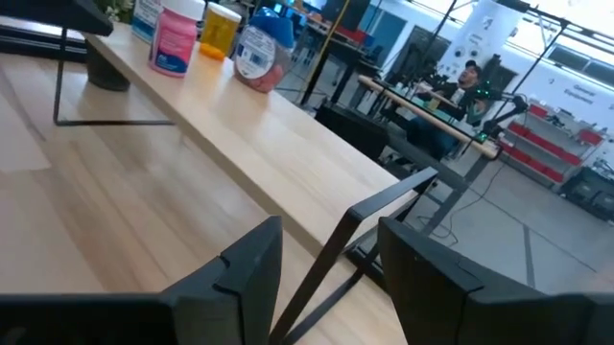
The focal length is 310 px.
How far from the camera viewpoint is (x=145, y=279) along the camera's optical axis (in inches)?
11.19

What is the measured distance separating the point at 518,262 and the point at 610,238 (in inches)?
72.37

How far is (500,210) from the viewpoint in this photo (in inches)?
153.13

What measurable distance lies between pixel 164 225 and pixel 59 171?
13.2cm

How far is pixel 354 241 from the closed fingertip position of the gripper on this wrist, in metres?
0.120

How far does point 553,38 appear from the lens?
3.349 metres

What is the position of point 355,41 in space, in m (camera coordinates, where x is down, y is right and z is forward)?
(-1.346, 0.501, 3.124)

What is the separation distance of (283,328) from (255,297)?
177mm

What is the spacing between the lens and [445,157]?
2.951m

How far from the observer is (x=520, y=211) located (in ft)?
13.714

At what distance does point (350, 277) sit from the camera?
16.44 inches

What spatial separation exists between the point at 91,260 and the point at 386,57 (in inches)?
172.26

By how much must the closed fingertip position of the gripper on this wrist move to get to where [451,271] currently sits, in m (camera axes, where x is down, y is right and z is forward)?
(0.002, 0.021, -0.043)

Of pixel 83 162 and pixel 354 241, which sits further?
pixel 83 162

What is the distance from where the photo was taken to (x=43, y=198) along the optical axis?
0.305m

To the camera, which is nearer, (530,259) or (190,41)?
(190,41)

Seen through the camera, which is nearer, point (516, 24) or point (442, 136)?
point (442, 136)

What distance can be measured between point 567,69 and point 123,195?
449.8cm

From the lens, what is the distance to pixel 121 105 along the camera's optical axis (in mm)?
514

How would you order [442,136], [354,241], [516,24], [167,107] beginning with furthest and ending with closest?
[516,24]
[442,136]
[167,107]
[354,241]

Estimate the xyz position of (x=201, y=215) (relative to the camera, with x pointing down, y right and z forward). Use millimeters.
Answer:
(49, -129, 388)

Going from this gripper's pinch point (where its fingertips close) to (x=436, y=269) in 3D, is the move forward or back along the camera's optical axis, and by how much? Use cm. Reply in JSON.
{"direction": "back", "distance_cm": 4.0}

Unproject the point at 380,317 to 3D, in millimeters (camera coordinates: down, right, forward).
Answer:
(174, 91, 379)

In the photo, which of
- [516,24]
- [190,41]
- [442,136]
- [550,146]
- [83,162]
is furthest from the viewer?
[550,146]

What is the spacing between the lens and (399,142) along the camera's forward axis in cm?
268.2

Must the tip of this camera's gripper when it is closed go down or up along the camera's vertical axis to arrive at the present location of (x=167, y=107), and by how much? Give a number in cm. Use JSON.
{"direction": "up", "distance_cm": 7.7}

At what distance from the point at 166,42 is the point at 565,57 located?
4407mm
